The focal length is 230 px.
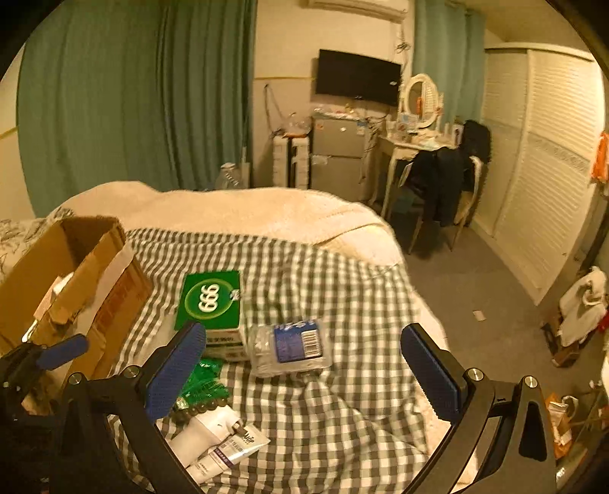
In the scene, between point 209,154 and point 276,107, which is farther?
point 209,154

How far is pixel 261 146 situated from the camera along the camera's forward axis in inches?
77.96

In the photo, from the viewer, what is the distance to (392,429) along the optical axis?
0.191 metres

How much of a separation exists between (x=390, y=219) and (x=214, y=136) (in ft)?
5.897

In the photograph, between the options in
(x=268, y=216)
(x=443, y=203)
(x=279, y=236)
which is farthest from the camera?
(x=443, y=203)

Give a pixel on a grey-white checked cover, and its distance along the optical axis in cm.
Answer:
(343, 303), 32.3 cm

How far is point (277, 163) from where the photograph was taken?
1.674 meters

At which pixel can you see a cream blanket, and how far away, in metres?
(237, 212), 0.540 metres

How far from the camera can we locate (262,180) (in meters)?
2.174

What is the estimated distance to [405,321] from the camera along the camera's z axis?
298mm

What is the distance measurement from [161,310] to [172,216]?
0.303 m

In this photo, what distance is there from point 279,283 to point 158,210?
445 millimetres

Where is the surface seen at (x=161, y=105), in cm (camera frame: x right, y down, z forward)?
(-136.5, -144.3, 160.8)

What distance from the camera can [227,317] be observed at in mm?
233

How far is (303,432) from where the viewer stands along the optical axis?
203mm

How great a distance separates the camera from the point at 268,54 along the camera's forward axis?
1.455m

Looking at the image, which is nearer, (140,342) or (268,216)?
(140,342)

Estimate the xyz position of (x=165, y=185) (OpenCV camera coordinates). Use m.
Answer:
(-1.417, -0.709, 2.032)

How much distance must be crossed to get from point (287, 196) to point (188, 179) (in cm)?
203.6
